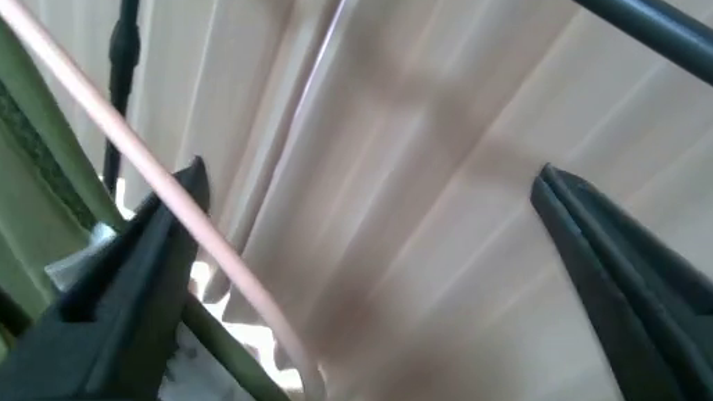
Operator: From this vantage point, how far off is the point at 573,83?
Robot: 18.9 inches
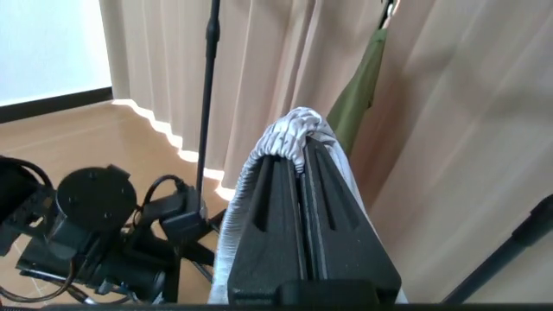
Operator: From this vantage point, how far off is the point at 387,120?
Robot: 27.1 inches
